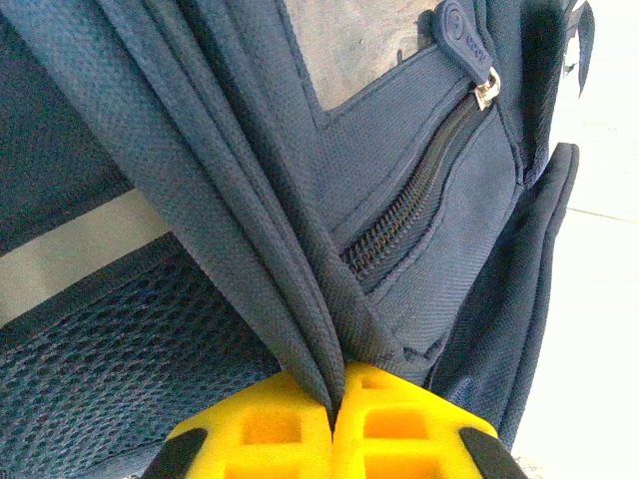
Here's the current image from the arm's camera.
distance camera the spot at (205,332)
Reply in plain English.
The spot at (205,332) appears at a camera distance of 0.094 m.
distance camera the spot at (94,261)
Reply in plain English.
The spot at (94,261) appears at a camera distance of 0.080 m.
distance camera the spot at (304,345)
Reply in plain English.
The spot at (304,345) appears at a camera distance of 0.076 m.
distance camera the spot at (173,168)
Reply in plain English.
The spot at (173,168) appears at a camera distance of 0.064 m.
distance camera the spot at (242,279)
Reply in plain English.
The spot at (242,279) appears at a camera distance of 0.071 m.
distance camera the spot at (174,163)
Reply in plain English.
The spot at (174,163) appears at a camera distance of 0.064 m.
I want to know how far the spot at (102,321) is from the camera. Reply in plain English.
The spot at (102,321) sits 0.084 m from the camera.
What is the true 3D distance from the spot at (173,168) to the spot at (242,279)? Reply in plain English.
Taking depth into account, the spot at (173,168) and the spot at (242,279) are 0.023 m apart.
